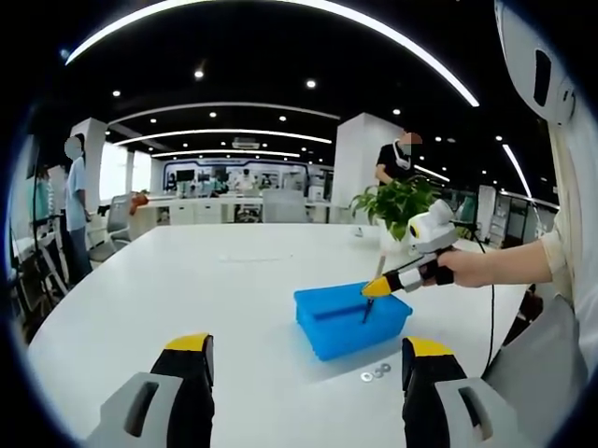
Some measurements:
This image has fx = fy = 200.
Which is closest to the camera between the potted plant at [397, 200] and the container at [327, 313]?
The container
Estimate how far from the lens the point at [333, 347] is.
23.2 cm
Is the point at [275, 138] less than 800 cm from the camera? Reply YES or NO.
YES
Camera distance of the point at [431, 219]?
26.2 cm
